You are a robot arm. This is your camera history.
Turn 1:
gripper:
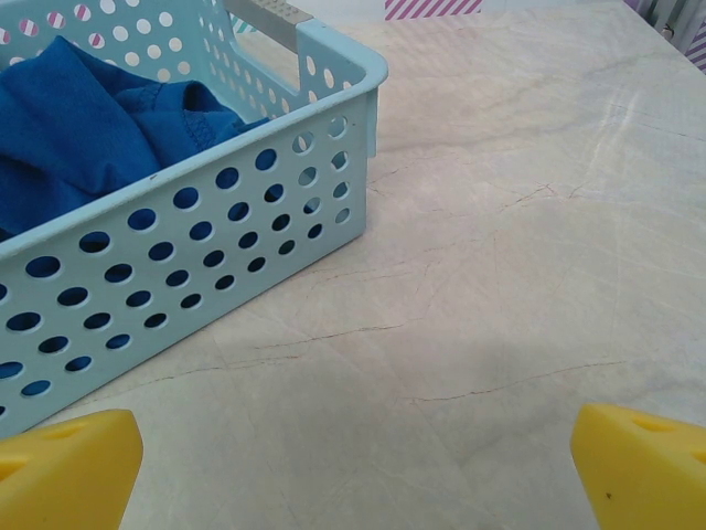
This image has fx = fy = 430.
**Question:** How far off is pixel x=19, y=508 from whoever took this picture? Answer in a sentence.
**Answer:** The depth of pixel x=19, y=508 is 62 millimeters.

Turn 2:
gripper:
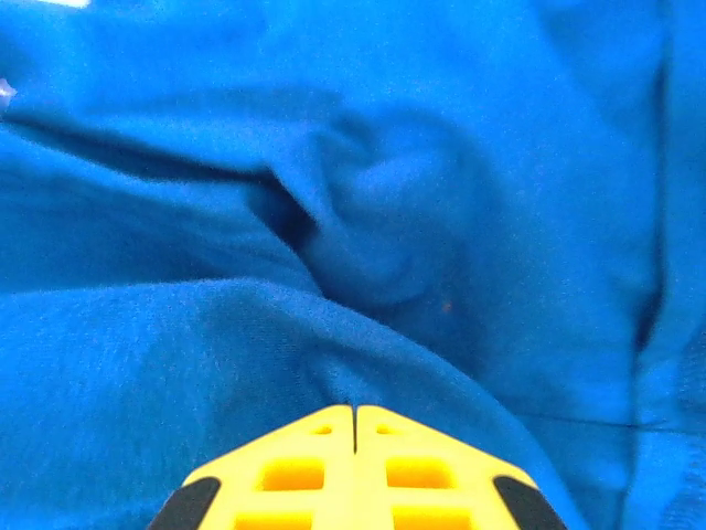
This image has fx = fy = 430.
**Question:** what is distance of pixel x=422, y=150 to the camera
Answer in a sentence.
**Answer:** In this image, the depth of pixel x=422, y=150 is roughly 115 millimeters.

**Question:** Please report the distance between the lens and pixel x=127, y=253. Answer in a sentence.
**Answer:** The range from the camera to pixel x=127, y=253 is 121 millimeters.

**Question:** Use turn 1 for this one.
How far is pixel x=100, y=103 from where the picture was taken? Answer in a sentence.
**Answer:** The z-distance from the camera to pixel x=100, y=103 is 185 millimeters.

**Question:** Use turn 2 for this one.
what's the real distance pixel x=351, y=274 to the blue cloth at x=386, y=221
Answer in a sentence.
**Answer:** The 3D distance between pixel x=351, y=274 and the blue cloth at x=386, y=221 comes to 17 millimeters.

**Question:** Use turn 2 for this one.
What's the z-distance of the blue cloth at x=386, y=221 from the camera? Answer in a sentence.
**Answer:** Measured from the camera, the blue cloth at x=386, y=221 is 116 millimeters away.

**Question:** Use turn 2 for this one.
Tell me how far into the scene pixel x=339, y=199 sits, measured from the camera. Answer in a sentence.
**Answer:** The depth of pixel x=339, y=199 is 117 millimeters.

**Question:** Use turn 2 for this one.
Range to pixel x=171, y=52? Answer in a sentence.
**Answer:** Pixel x=171, y=52 lies at roughly 123 millimeters from the camera.

